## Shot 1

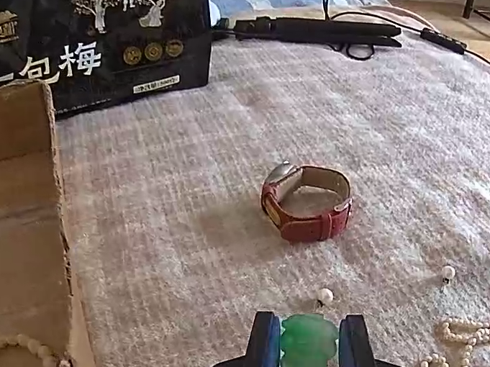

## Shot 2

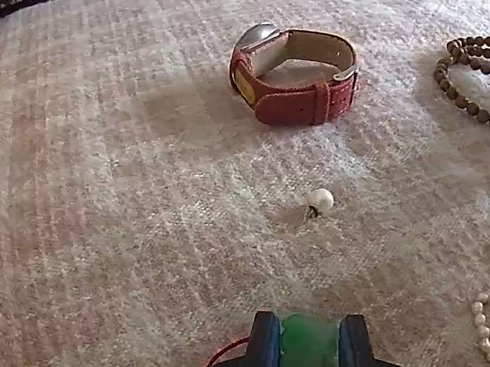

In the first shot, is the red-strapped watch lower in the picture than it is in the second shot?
yes
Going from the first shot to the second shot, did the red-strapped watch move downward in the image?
no
